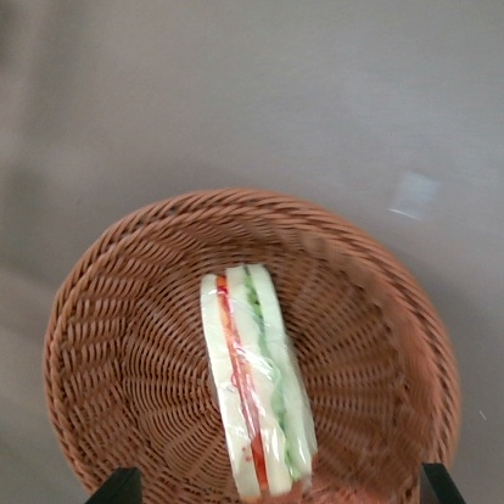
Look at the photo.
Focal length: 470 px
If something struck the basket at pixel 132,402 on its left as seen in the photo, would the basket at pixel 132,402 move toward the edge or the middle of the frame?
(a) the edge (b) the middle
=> (b) the middle
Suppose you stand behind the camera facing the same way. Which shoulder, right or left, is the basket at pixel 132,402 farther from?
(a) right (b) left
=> (a) right
